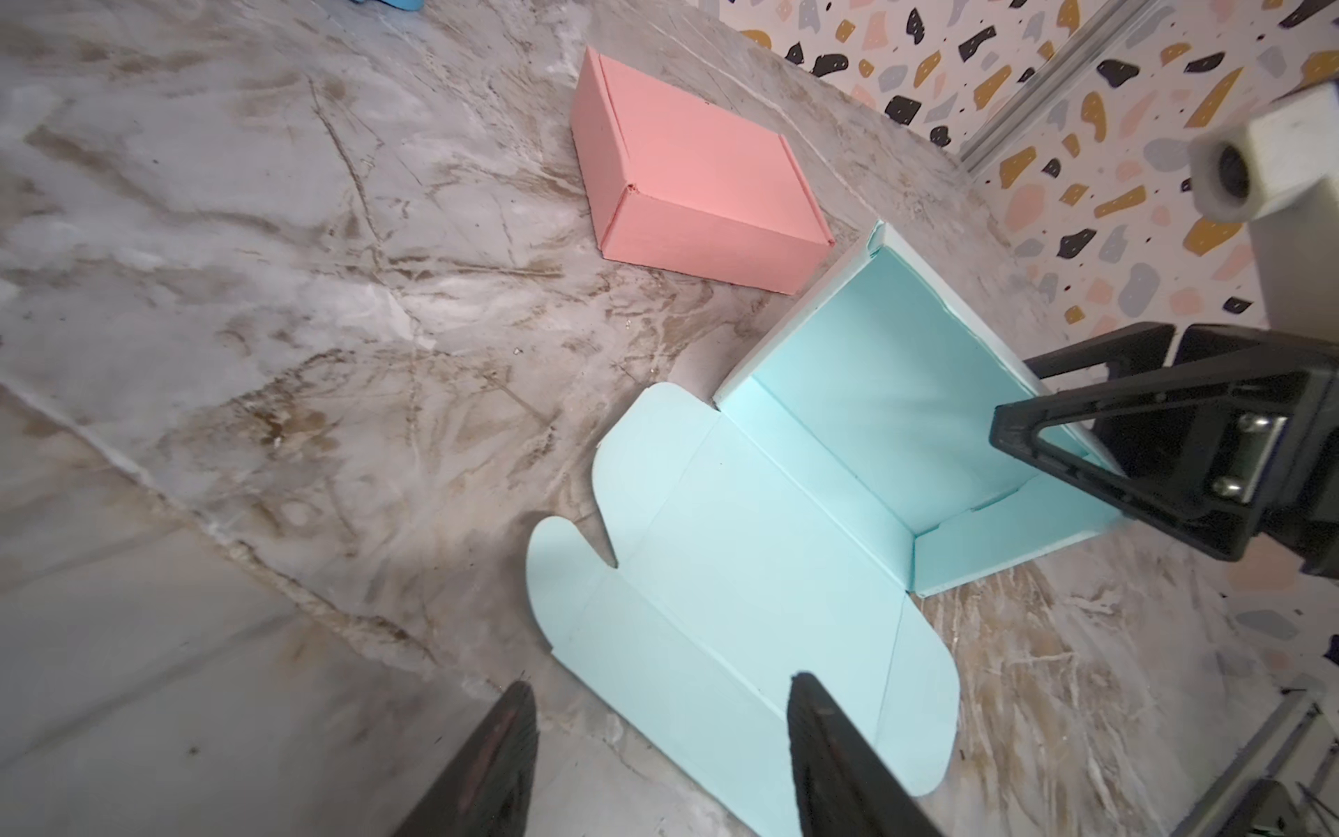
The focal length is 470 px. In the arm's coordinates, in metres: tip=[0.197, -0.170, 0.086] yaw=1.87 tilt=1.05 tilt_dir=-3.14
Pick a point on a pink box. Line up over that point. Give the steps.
Pink box: at (704, 204)
Going straight down, the gripper lands at: (545, 718)
Gap right in the image ≈ 0.049 m
Gap up in the image ≈ 0.226 m
Image right, in the arm's axes = (cos(yaw), sin(yaw)) = (cos(1.87), sin(1.87)) = (-0.295, 0.956)
Image up, in the arm's axes = (-sin(yaw), cos(yaw)) = (-0.956, -0.295)
Move = gap right * image right + gap up * image up = 0.049 * (-0.295, 0.956) + 0.226 * (-0.956, -0.295) = (-0.231, -0.020) m
Target = tip + move = (0.197, -0.170) + (-0.231, -0.020) = (-0.034, -0.190) m
Length of the move = sqrt((-0.231)^2 + (-0.020)^2) = 0.232 m
Lined up before moving (within 0.02 m)? 0.232 >= 0.02, so no
